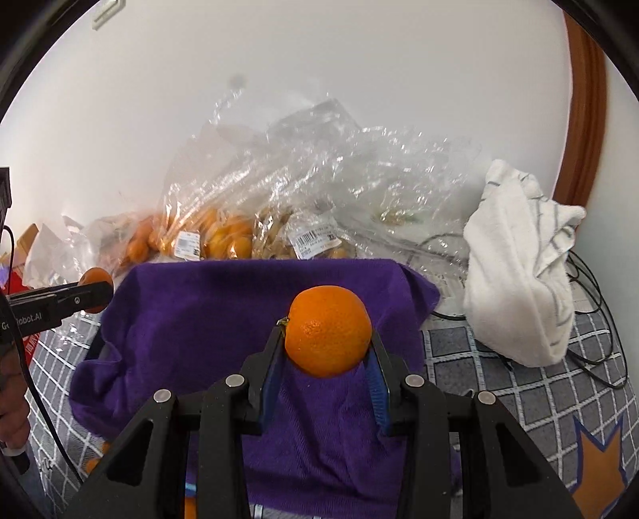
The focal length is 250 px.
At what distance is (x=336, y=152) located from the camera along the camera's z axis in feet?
0.889

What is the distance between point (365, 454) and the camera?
0.133 m

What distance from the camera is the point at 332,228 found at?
26.9cm

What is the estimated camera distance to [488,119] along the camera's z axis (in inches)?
9.99

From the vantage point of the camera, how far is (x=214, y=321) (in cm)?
23.2

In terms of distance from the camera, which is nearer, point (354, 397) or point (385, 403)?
point (385, 403)

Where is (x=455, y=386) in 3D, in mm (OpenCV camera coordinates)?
(108, 94, 165)

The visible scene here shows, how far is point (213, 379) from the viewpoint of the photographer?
187mm

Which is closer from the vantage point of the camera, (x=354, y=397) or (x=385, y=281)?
(x=354, y=397)

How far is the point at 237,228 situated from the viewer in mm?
313

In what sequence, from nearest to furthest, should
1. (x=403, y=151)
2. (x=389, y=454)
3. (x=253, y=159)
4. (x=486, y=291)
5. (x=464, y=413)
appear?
(x=464, y=413), (x=389, y=454), (x=486, y=291), (x=403, y=151), (x=253, y=159)

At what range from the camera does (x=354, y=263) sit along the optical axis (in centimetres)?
23.0

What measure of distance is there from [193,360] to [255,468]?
4.62 inches

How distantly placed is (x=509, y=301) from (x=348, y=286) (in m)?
0.148

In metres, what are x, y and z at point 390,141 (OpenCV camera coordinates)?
(0.071, -0.140, 0.233)

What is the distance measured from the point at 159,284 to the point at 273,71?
0.316m

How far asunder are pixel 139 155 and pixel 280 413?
0.460 meters

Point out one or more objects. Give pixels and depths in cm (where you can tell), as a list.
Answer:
- white cloth (519, 271): 15.5 cm
- grey checked cover (539, 391)
- red package (29, 343)
